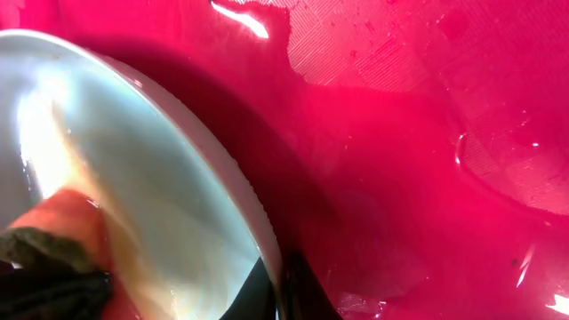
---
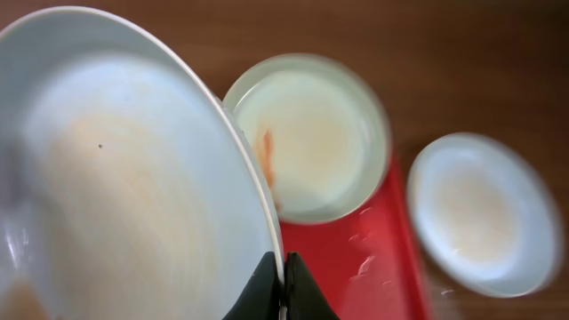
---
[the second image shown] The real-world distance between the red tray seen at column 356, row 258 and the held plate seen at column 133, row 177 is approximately 24cm.
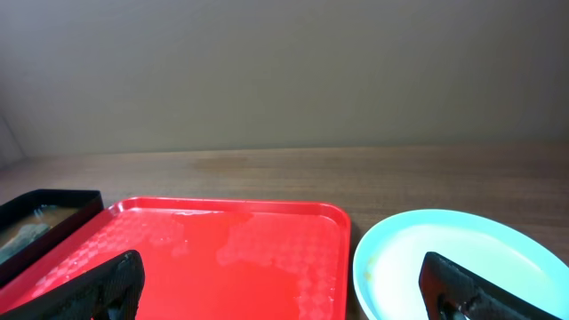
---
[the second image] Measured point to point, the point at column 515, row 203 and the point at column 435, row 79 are 20cm apart.
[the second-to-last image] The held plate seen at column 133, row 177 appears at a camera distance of 12cm.
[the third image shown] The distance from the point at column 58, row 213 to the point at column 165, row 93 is 32cm.
